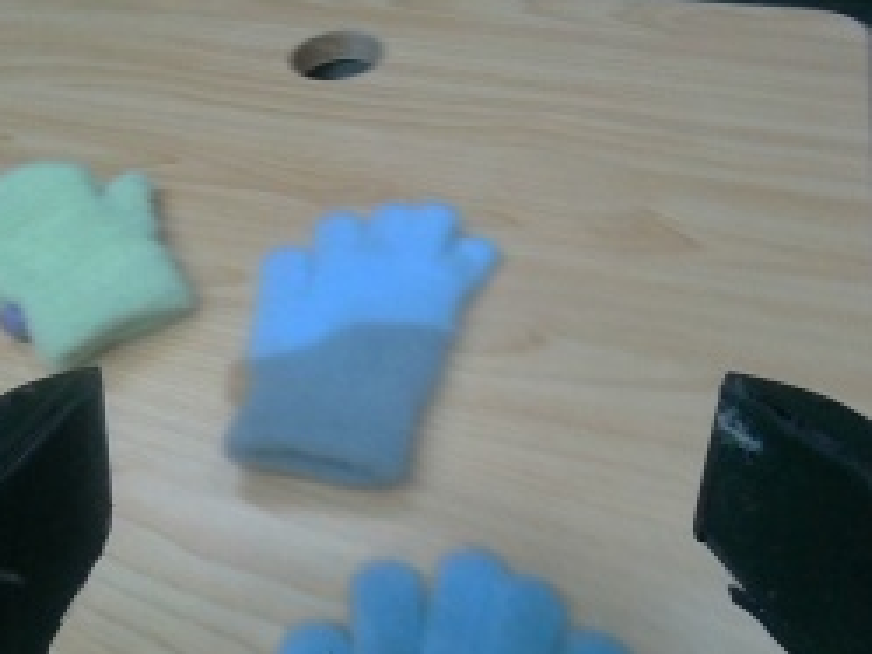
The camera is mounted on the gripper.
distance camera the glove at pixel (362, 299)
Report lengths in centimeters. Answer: ~27.8 cm
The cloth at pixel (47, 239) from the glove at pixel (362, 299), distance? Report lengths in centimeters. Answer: ~13.0 cm
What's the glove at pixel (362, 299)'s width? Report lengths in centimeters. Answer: ~7.2 cm
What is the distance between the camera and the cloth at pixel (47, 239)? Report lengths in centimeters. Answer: ~30.3 cm
